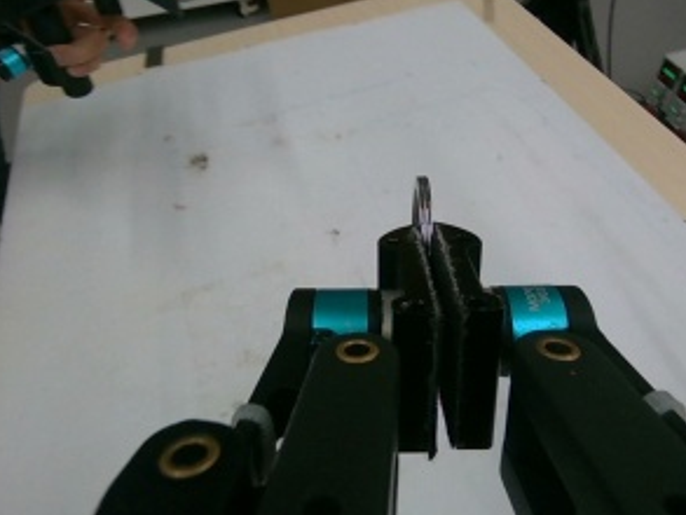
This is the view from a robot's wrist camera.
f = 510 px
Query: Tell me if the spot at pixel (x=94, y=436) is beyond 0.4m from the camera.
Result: No.
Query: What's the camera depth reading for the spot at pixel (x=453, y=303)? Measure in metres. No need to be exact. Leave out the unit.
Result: 0.08
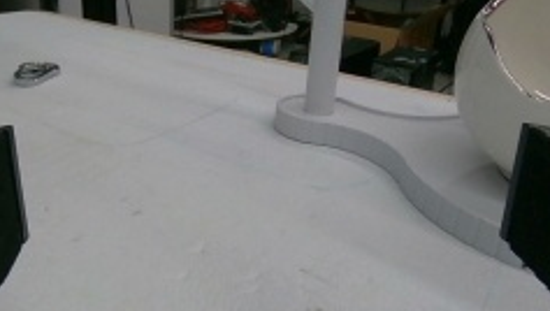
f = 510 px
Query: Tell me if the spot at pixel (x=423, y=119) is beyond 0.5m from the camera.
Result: No.
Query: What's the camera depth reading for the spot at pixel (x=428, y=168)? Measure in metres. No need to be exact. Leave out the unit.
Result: 0.28
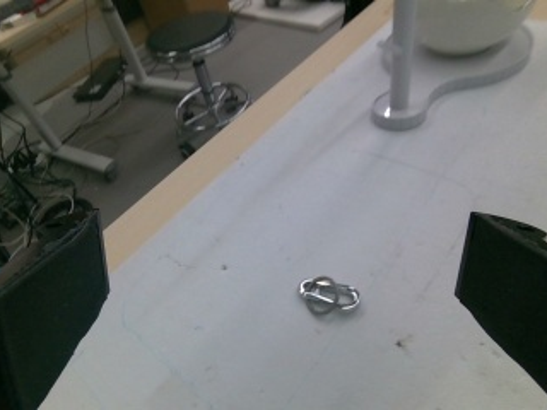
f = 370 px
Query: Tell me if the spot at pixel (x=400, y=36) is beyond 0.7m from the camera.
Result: No.
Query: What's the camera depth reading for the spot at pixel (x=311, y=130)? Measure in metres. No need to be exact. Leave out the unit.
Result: 0.45
